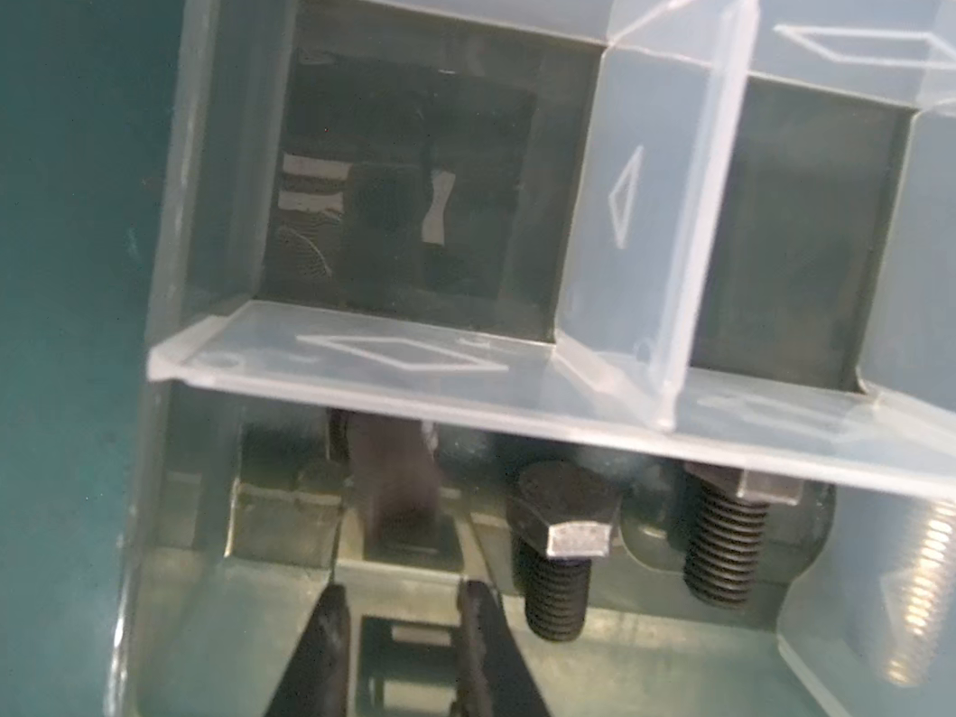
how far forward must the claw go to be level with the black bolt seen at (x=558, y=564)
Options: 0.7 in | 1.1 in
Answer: 1.1 in
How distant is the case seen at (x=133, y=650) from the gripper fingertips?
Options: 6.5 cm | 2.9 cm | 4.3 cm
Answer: 4.3 cm
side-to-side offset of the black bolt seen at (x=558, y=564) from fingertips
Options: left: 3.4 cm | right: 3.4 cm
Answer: right: 3.4 cm
